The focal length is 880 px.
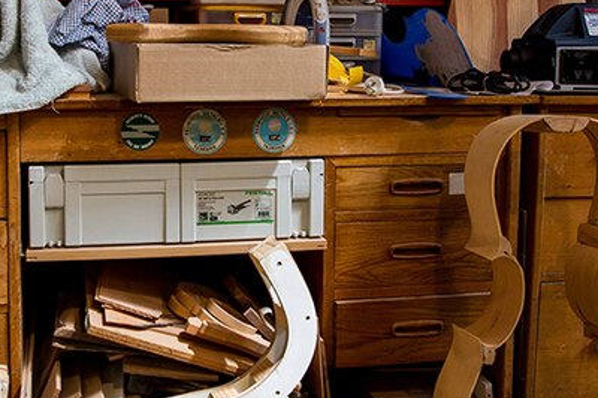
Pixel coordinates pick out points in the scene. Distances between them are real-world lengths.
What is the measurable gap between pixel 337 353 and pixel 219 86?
80cm

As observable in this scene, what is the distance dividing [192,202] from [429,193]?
0.66m

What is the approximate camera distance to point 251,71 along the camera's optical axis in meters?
2.15

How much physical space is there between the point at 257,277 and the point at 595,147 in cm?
99

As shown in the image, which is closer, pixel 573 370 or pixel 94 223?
pixel 94 223

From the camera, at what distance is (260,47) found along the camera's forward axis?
2.15 m

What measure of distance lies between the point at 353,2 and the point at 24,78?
1277mm

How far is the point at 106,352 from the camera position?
7.57 feet

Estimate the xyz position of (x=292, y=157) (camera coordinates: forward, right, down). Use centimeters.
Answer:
(235, -2, -11)

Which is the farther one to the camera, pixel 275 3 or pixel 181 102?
pixel 275 3

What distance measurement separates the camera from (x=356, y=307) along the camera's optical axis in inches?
95.9

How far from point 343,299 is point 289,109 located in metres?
0.54

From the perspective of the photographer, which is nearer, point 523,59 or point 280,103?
point 280,103

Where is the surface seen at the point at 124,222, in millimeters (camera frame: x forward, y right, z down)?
(2239, -446, 60)

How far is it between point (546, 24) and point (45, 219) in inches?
64.7

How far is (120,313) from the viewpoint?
7.49 feet

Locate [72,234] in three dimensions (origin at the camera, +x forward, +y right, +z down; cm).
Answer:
(220, -57, 9)

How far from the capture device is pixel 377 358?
2.48 m

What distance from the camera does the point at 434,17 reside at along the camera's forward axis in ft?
9.20

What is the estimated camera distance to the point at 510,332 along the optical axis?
2.27 metres

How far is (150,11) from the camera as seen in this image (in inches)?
118
